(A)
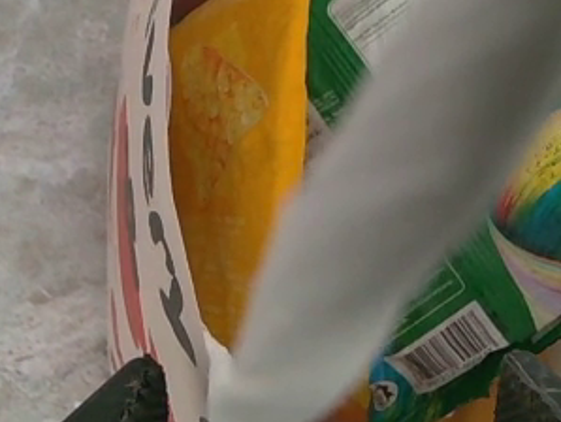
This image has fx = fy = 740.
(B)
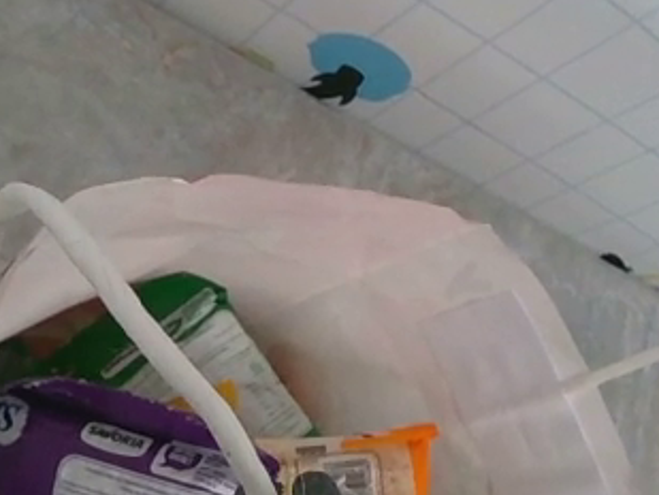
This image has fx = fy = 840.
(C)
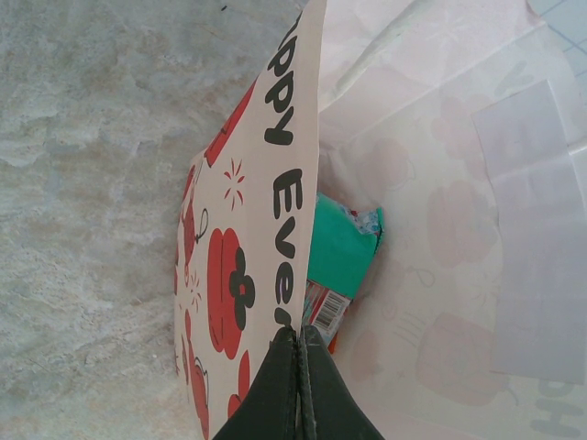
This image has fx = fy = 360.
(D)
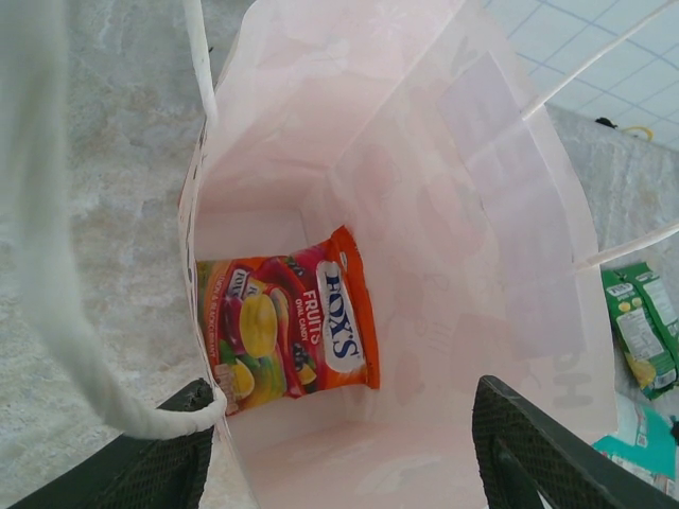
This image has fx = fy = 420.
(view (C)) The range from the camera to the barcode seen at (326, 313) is twenty-eight centimetres.
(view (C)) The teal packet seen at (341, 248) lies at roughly twenty-seven centimetres from the camera.
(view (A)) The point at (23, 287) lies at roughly thirty-three centimetres from the camera.
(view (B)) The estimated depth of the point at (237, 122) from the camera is fifty-eight centimetres.
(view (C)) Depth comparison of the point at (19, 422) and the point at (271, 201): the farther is the point at (19, 422).
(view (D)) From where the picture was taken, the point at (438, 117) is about twenty-four centimetres away.
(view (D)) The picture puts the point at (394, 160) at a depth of twenty-eight centimetres.
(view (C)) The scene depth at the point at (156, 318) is thirty-one centimetres.
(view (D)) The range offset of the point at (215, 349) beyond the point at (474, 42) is nine centimetres.
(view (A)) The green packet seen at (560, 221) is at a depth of twenty-two centimetres.
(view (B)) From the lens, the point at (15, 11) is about forty-nine centimetres away.
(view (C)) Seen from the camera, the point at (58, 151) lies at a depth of thirty centimetres.
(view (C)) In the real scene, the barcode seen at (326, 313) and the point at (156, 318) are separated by fifteen centimetres, point to point.
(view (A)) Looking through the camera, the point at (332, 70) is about twenty-five centimetres away.
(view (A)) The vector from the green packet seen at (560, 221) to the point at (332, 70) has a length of nine centimetres.
